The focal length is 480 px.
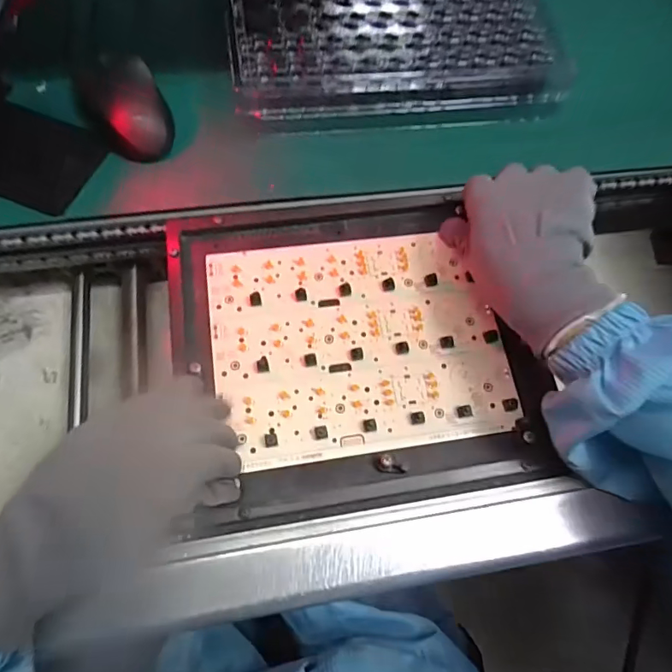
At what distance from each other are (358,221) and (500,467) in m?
0.220

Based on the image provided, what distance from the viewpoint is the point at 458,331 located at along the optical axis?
1.203 ft

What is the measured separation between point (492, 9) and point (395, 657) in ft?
1.746

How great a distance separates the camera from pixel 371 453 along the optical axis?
33.1 centimetres

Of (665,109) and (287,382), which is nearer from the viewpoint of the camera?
(287,382)

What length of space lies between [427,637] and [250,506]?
0.200m

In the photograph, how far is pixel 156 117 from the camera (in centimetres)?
38.5

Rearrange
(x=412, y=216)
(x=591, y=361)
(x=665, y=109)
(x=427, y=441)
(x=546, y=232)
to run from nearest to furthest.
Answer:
(x=591, y=361), (x=546, y=232), (x=427, y=441), (x=412, y=216), (x=665, y=109)

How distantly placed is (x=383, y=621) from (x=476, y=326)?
0.867 feet

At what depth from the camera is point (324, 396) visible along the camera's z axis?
34.4cm

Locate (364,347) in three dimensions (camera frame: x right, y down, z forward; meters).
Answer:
(0.022, 0.009, 0.359)

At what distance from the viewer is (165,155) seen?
1.295ft

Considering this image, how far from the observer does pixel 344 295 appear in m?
0.371

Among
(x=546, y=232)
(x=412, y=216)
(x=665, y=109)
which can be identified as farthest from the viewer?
(x=665, y=109)

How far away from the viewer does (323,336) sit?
14.14 inches

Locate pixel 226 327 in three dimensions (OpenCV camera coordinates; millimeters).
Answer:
(-82, -7, 356)

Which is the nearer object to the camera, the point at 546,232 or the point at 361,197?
the point at 546,232

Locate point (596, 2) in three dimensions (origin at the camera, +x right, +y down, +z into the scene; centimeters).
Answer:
(32.1, -41.1, 58.6)

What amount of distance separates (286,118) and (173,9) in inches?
7.48

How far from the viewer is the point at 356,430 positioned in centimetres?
33.7

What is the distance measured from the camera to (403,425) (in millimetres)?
341

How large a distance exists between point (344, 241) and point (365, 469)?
0.182 m
